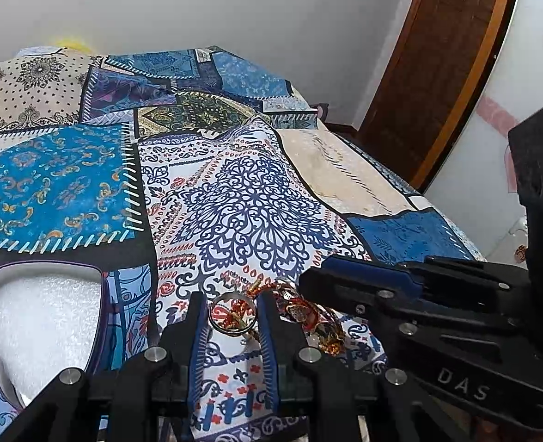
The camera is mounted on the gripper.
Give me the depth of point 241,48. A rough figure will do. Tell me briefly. 137 centimeters from the camera.
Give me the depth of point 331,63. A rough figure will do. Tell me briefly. 171 centimeters from the camera.
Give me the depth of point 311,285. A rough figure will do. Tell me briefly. 14 centimeters from the camera.
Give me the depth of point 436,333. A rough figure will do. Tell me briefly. 8 centimeters from the camera.
